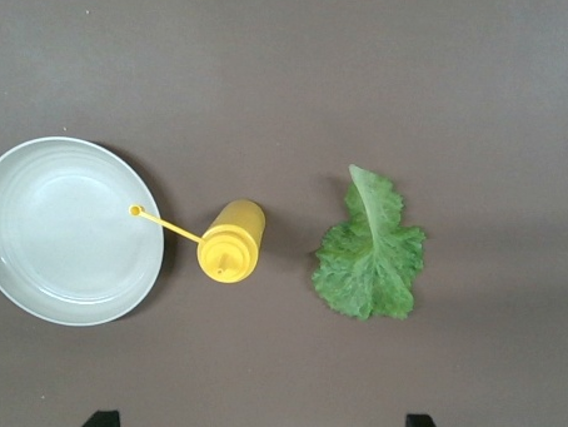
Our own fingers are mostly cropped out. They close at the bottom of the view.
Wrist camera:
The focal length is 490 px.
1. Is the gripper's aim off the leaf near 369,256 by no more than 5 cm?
no
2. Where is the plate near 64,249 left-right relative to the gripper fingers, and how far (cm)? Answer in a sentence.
In the left-right direction, the plate near 64,249 is displaced from the claw by 23.8 cm to the left.
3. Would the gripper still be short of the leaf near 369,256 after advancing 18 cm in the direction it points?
yes
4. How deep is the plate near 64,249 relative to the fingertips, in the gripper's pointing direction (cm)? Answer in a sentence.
Along the tool axis, the plate near 64,249 sits beyond the tool tip by 36.1 cm.
